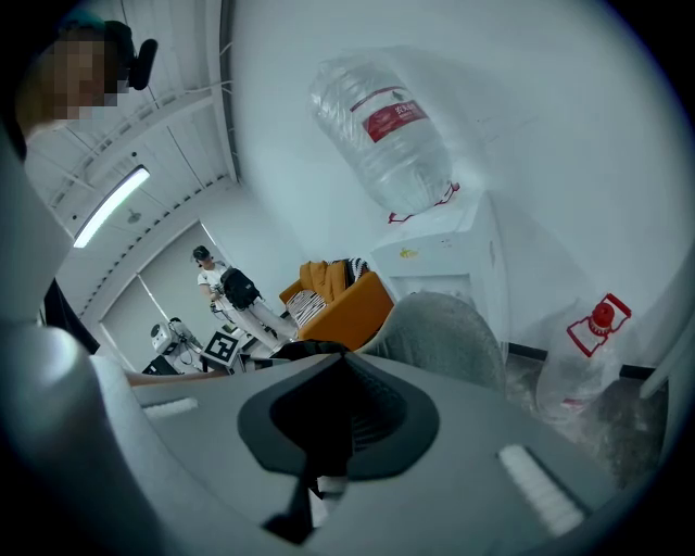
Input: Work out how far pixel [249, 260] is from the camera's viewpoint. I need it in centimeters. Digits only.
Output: 263.2
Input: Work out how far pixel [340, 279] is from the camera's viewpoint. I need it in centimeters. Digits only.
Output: 126.0
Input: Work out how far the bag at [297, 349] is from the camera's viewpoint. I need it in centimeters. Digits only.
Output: 35.6
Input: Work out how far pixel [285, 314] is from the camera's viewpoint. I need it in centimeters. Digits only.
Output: 284.8
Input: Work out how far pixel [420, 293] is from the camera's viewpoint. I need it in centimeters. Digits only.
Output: 30.1
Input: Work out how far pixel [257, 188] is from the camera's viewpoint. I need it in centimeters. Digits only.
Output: 205.1
